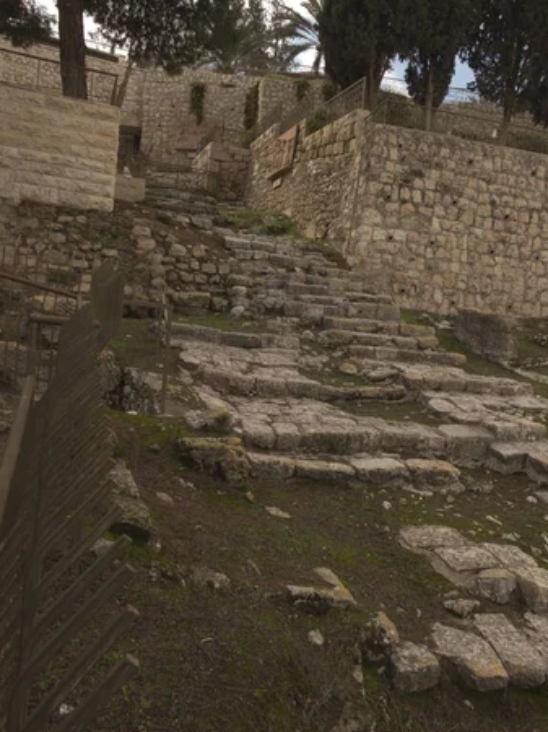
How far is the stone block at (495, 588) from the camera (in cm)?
358.2
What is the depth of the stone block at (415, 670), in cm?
272.9
